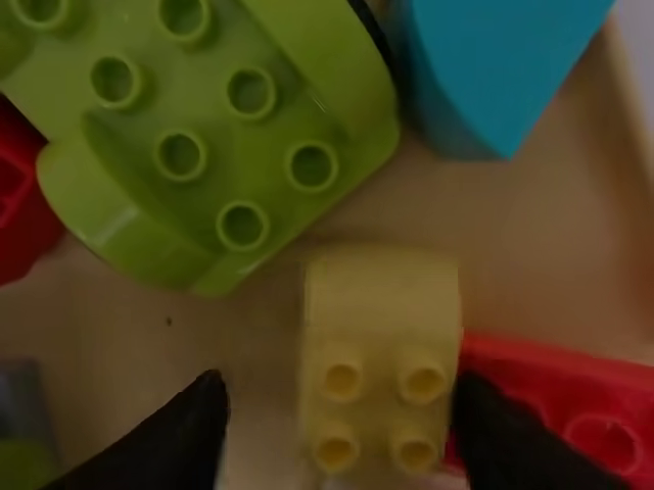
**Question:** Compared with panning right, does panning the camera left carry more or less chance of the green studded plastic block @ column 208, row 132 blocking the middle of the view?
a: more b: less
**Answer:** a

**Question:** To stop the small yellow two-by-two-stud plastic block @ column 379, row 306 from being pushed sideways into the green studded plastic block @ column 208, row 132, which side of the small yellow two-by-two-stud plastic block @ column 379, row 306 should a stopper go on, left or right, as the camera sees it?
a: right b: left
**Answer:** b

